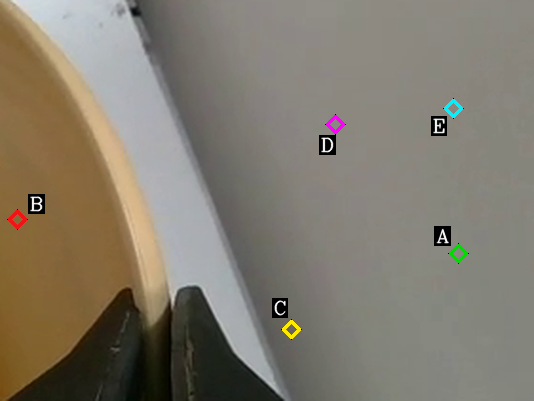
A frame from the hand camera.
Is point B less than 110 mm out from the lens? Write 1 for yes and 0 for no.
0

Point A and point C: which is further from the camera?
Point C.

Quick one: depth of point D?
516 mm.

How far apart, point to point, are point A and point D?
116 mm.

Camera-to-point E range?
472 mm.

